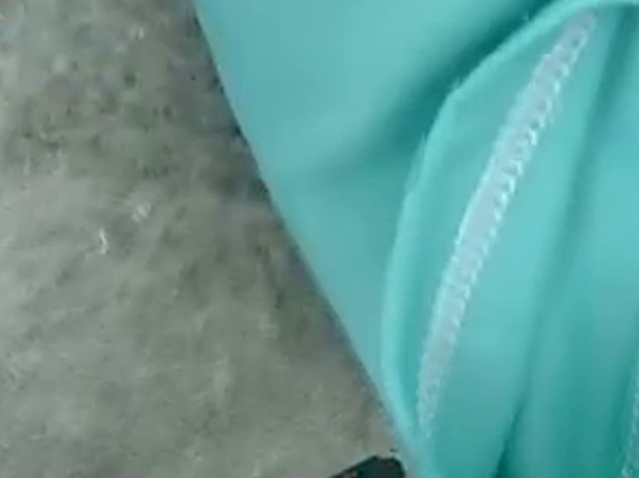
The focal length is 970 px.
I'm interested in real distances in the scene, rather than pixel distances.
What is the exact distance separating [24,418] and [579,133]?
0.114 metres

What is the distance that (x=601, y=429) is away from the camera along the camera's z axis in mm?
144

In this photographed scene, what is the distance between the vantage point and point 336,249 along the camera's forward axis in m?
0.148

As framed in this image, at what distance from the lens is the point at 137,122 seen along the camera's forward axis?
165 millimetres

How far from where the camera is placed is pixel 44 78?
0.543 ft

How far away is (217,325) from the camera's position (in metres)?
0.175

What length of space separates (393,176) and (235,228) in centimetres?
3.6

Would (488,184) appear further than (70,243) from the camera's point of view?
No

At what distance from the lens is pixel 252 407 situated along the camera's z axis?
0.179 meters

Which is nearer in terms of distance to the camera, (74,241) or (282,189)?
(282,189)

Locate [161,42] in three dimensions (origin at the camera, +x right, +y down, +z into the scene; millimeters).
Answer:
(-24, -30, 161)

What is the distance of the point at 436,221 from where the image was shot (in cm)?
13.7

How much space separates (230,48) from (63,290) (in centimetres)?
5.8

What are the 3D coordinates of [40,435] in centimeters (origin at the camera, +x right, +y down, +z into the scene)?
(-5.1, 3.6, 18.7)

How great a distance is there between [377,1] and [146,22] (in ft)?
0.141

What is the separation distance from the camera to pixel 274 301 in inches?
6.76

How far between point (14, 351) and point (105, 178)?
3.7 cm

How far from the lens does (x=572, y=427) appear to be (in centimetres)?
14.4

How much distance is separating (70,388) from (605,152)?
10.5 centimetres

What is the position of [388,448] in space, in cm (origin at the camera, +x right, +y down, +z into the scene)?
(1.2, 3.9, 17.8)

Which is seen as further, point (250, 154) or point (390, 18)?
point (250, 154)
